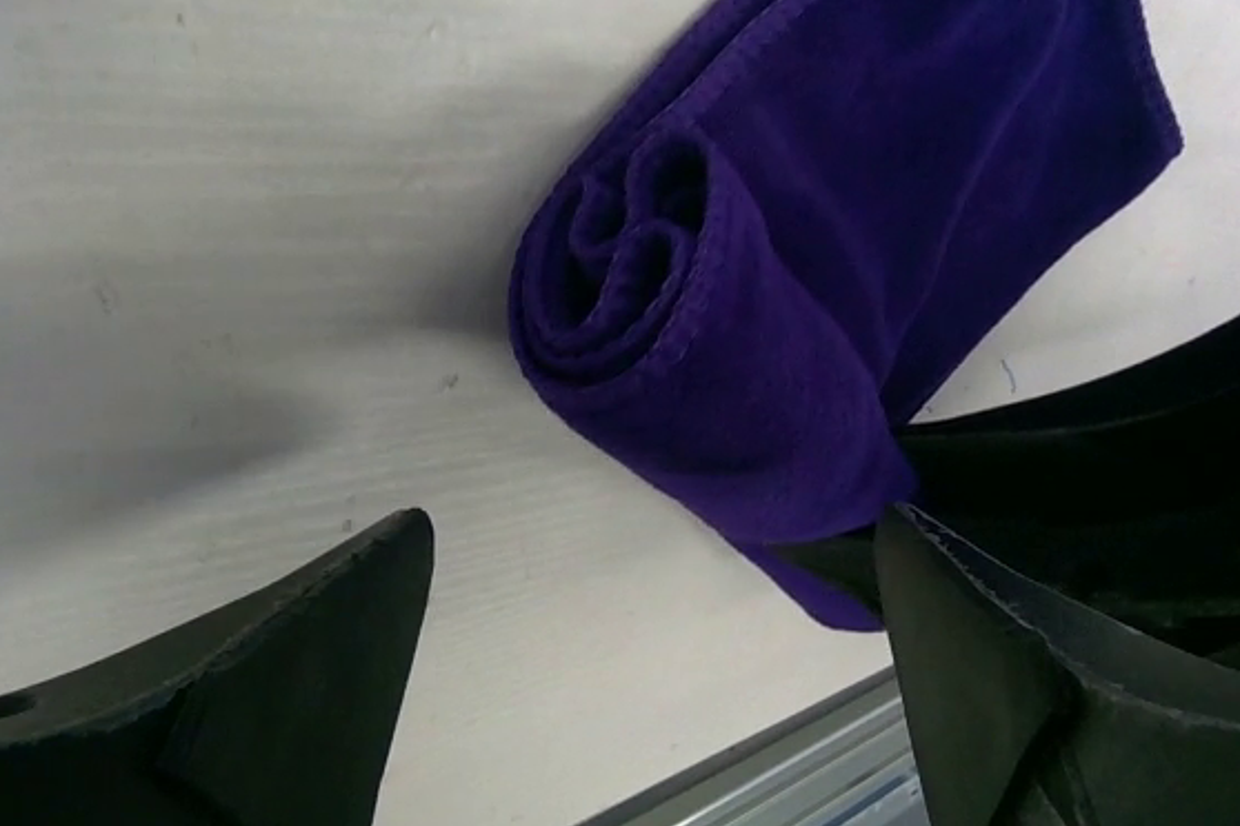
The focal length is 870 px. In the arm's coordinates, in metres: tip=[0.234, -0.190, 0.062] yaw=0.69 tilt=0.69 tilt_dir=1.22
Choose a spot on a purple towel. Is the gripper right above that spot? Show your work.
Purple towel: pixel (914, 101)
Going straight down, the gripper lands at: (518, 390)
Gap right in the picture ≈ 0.100 m
Gap up in the picture ≈ 0.052 m
Picture right, in the arm's axes = (cos(yaw), sin(yaw)) = (cos(0.69), sin(0.69)) = (0.771, 0.637)
Picture up, in the arm's axes = (-sin(yaw), cos(yaw)) = (-0.637, 0.771)
Move = gap right · picture right + gap up · picture up = 0.100 · (0.771, 0.637) + 0.052 · (-0.637, 0.771) = (0.044, 0.104) m
Target = tip + move = (0.234, -0.190) + (0.044, 0.104) = (0.278, -0.086) m
Length of the move = √(0.044² + 0.104²) = 0.113 m
Lined up (within 0.02 m)? 0.113 ≥ 0.02, so no
